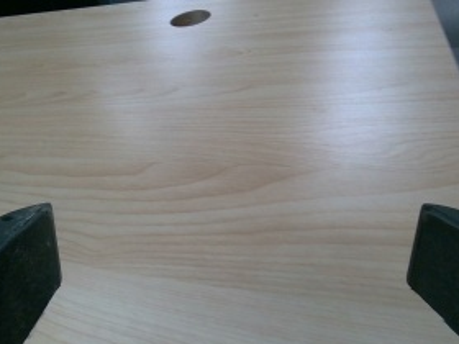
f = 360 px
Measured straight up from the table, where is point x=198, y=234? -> It's 0.000 m up.
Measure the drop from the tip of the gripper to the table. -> I'd estimate 0.066 m.
